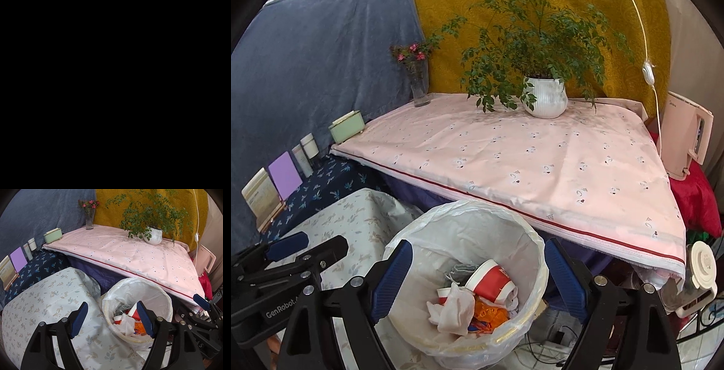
please estimate depth for the potted plant located at x=153, y=235
Use millimetres.
=> The potted plant located at x=153, y=235 sits about 516 mm away.
how far is it the white-lined trash bin located at x=165, y=299 to the green box located at x=53, y=235
Use millimetres.
=> About 986 mm, straight-line.
I want to know how far the pink-clothed table located at x=125, y=254 is from the camera. Use millimetres.
=> That's 446 mm.
Estimate how far from the lens the green box located at x=53, y=235 is. Use millimetres.
=> That's 609 mm.
